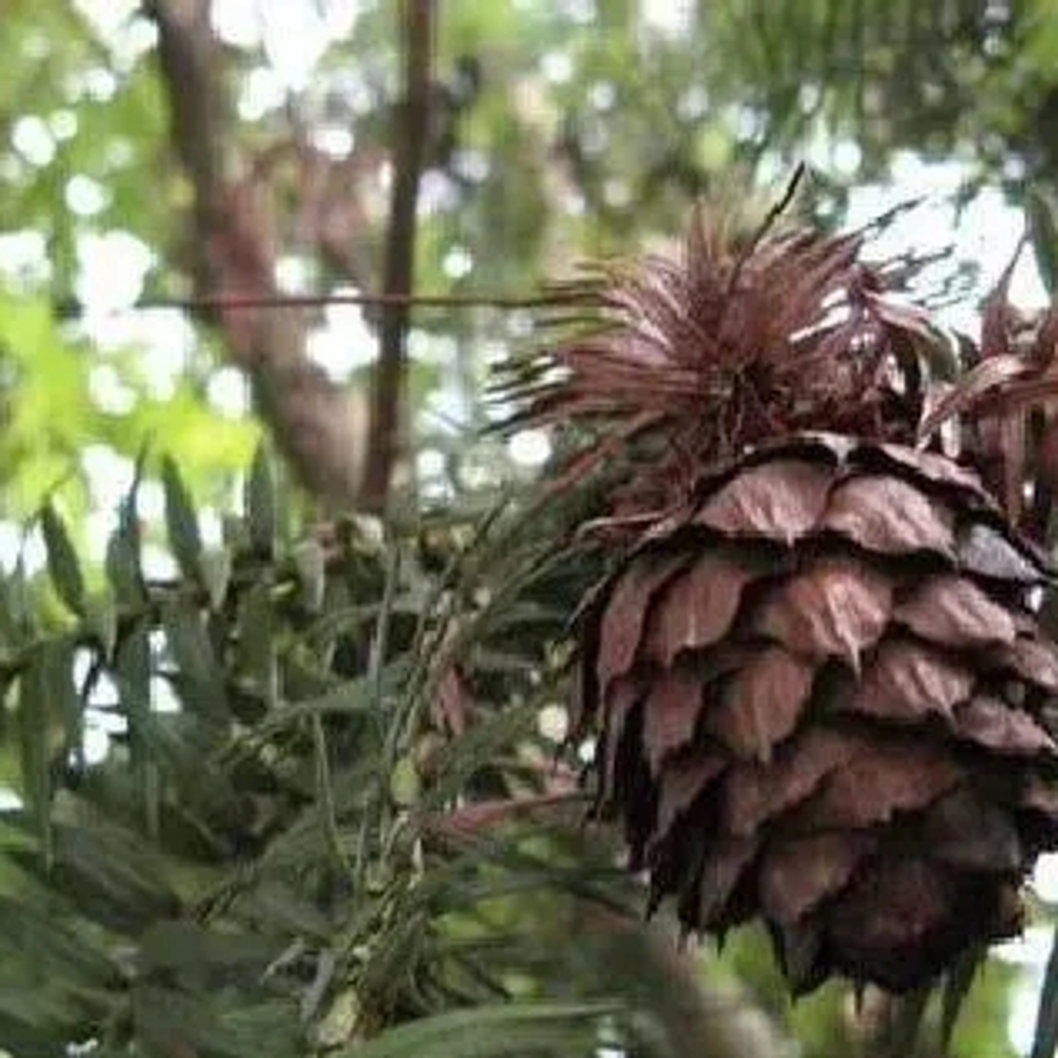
Operator: I'm trying to figure out if the pine cone at (822, 595) or the twig at (345, 302) is closer to the camera. Which? Answer in a sentence.
Robot: For the pine cone at (822, 595) versus the twig at (345, 302), closer to the camera is the pine cone.
Operator: How broad is the twig at (345, 302)? Answer in a sentence.
Robot: To grasp the twig at (345, 302), the gripper must open about 0.1 centimeters.
Operator: how far the pine cone at (822, 595) from the twig at (345, 302)
Answer in a sentence.
Robot: distance from the pine cone at (822, 595) to the twig at (345, 302) is roughly 6.5 centimeters
